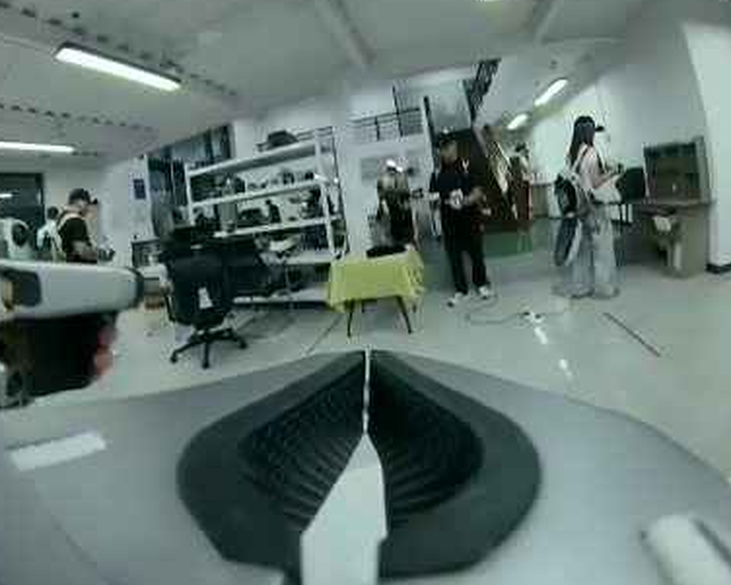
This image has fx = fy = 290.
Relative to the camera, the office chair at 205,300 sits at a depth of 8.0 ft.
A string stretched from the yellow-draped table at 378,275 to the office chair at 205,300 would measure 5.0 ft.
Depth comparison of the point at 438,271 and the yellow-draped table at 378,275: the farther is the point at 438,271.
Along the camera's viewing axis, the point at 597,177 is 6.8 ft out.
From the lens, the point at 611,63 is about 8.0 ft away.
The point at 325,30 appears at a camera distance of 7.4 ft.
